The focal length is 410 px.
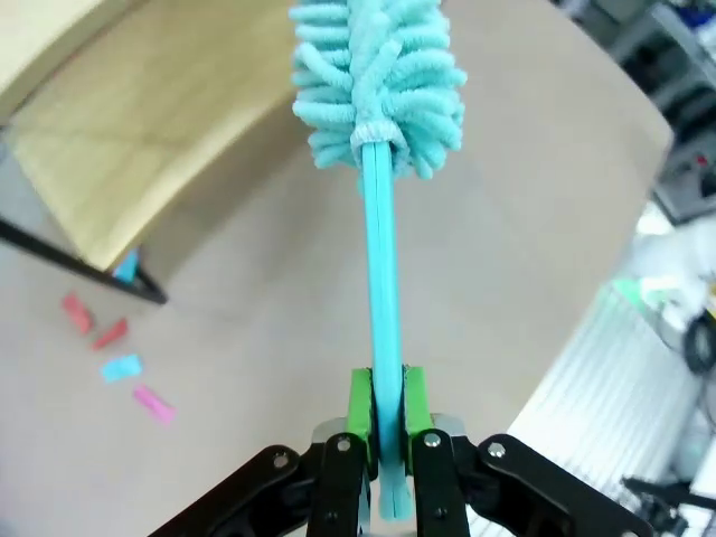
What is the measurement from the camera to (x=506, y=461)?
0.302ft

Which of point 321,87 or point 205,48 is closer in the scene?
point 321,87

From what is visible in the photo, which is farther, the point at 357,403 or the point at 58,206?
the point at 58,206

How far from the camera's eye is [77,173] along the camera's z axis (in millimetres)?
256

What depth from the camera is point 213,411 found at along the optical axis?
1.287ft

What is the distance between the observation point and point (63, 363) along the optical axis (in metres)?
0.369

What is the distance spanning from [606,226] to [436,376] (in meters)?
0.336

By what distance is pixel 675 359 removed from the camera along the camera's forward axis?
663mm

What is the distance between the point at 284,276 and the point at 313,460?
34.1cm

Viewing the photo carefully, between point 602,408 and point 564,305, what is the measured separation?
29.7cm

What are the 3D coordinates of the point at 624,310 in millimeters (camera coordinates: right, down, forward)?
(495, 66, 657)

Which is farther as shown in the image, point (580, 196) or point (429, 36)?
point (580, 196)

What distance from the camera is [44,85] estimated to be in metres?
0.258

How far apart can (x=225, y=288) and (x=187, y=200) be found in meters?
0.112

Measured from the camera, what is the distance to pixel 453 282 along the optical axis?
18.12 inches

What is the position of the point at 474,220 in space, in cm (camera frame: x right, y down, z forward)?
(13.6, -6.6, 47.8)

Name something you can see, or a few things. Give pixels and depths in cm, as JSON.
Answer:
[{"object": "duster", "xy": [380, 78], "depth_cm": 11.9}]

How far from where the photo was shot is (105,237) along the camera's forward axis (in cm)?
25.3
